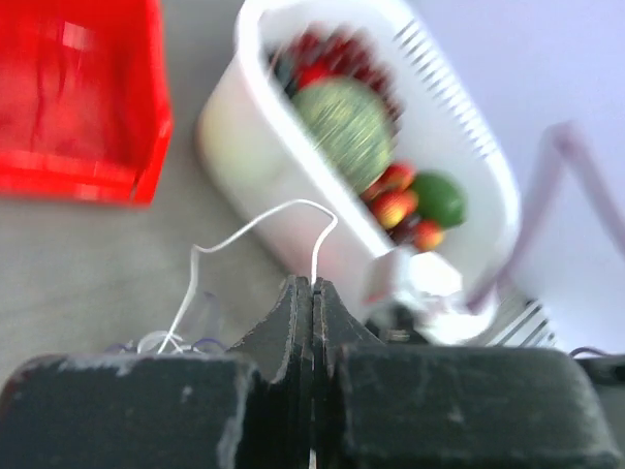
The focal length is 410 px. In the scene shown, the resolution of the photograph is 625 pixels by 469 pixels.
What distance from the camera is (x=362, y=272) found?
0.335 metres

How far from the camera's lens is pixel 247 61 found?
0.271 m

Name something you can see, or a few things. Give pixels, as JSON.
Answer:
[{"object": "cables", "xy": [256, 220]}]

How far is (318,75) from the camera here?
44.4cm

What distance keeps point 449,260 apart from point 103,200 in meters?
0.362

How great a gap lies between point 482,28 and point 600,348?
0.626m

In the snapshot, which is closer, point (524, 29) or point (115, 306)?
point (115, 306)

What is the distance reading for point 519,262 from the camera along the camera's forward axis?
30.66 inches

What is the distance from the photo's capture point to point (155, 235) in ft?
1.133

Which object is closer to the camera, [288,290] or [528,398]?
[528,398]

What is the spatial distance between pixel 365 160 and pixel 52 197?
0.854ft

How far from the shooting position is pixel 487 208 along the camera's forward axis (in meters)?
0.492

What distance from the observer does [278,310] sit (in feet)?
0.354

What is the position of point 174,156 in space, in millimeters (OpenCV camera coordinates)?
(-129, -73, 381)

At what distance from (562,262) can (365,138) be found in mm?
554

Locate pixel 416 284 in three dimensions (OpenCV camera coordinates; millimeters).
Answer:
(50, 24, 195)

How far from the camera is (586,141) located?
0.666 metres

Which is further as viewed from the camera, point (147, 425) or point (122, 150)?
point (122, 150)
